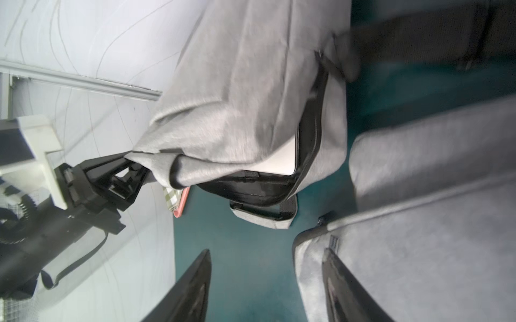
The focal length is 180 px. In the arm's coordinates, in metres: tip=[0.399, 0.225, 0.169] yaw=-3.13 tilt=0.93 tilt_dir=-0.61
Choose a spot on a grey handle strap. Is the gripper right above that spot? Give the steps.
Grey handle strap: pixel (273, 220)
Where the gripper would land: (343, 221)
Gap right in the image ≈ -0.130 m
Gap up in the image ≈ -0.036 m
Image right, in the arm's axes = (cos(yaw), sin(yaw)) = (cos(-3.13), sin(-3.13)) = (-1.000, -0.012)
Image up, in the arm's axes = (-sin(yaw), cos(yaw)) = (0.012, -1.000)
Move = gap right × image right + gap up × image up = -0.130 × (-1.000, -0.012) + (-0.036) × (0.012, -1.000) = (0.130, 0.038) m
Goal = tip + move = (0.399, 0.225) + (0.130, 0.038) = (0.529, 0.263) m
Length of the move = √(0.130² + 0.038²) = 0.135 m
Lined up (within 0.02 m)? 0.135 ≥ 0.02, so no
